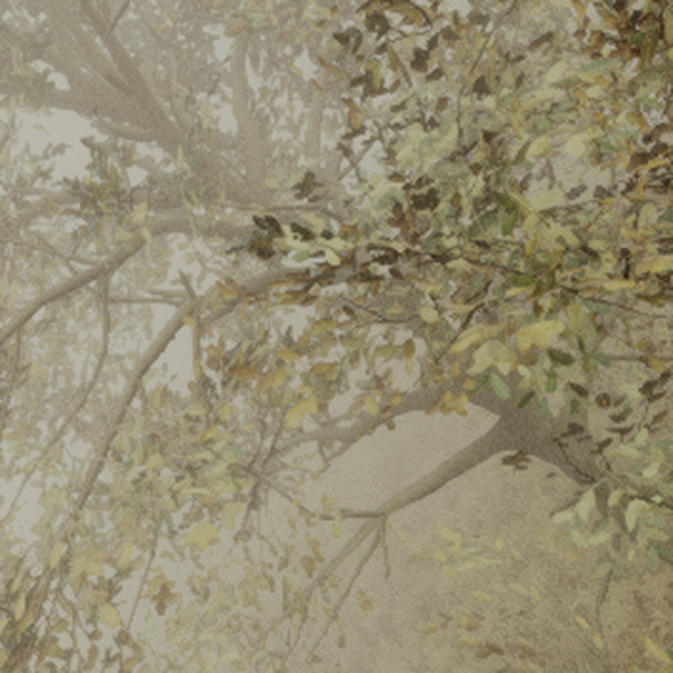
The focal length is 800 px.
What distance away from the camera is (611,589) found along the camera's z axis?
10.2 meters

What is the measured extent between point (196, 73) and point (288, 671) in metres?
6.35

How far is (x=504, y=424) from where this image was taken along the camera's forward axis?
8.41 metres

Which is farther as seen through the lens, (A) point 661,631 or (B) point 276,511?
(B) point 276,511

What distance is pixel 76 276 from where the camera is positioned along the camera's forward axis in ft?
20.2

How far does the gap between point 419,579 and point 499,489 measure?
1.88 m

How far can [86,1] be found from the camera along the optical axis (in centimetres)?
600

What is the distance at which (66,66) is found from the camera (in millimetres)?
7275

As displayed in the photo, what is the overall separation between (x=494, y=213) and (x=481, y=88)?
48.5 inches

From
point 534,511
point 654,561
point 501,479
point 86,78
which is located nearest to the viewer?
point 654,561

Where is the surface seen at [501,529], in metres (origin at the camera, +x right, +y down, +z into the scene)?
(2.26, 2.65, 13.61)

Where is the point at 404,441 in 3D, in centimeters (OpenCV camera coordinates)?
(112, 182, 1687)

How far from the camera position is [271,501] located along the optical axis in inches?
867

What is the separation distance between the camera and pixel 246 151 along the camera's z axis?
7.95 meters

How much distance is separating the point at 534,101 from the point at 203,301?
3.26m

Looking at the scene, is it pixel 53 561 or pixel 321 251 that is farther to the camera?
pixel 53 561

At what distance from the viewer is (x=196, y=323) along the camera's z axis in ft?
19.6

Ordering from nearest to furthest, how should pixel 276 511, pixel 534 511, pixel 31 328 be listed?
pixel 31 328 → pixel 534 511 → pixel 276 511

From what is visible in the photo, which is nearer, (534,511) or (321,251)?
(321,251)

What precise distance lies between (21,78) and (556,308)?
5.26 m

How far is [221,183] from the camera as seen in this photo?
23.2ft

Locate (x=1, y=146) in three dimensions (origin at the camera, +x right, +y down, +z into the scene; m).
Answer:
(-2.99, -1.67, 6.58)

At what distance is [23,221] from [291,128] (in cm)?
384
